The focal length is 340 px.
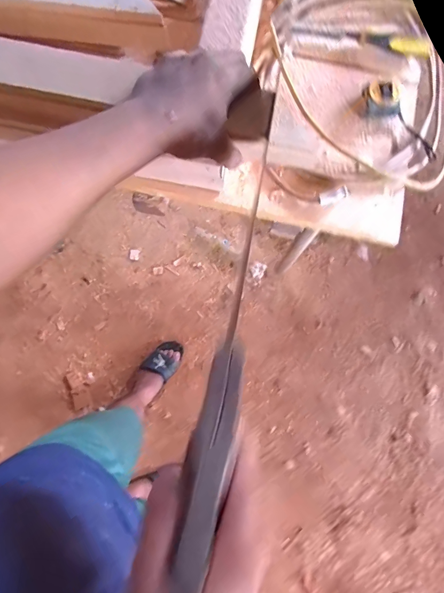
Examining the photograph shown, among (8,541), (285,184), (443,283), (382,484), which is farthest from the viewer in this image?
(443,283)

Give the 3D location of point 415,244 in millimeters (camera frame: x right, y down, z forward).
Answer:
(821, -222, 1445)

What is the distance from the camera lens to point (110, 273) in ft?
4.628

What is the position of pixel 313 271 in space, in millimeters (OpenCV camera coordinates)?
(387, -106, 1441)

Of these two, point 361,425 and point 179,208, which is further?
point 179,208

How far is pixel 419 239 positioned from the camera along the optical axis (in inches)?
56.98

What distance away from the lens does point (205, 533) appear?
0.197 meters

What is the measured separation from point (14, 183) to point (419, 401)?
152.1cm

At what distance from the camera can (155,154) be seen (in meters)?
0.327

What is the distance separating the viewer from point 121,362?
52.72 inches

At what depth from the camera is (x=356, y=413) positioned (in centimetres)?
133.0

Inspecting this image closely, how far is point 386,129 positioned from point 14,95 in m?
0.562

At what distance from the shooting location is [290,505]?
125.4 centimetres

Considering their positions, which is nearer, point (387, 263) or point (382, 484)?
point (382, 484)

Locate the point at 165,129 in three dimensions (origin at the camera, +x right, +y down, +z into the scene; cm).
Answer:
(-5.3, -15.7, 32.2)

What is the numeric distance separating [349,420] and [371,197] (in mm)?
1030

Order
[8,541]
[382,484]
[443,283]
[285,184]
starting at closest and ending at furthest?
[8,541], [285,184], [382,484], [443,283]

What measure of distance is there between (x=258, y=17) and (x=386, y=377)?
4.140ft

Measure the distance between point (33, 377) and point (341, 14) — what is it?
1.422 m

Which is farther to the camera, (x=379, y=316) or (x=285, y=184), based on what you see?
(x=379, y=316)

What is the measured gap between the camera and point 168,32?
497 mm

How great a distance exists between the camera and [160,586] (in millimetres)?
187

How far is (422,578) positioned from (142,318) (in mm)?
1404
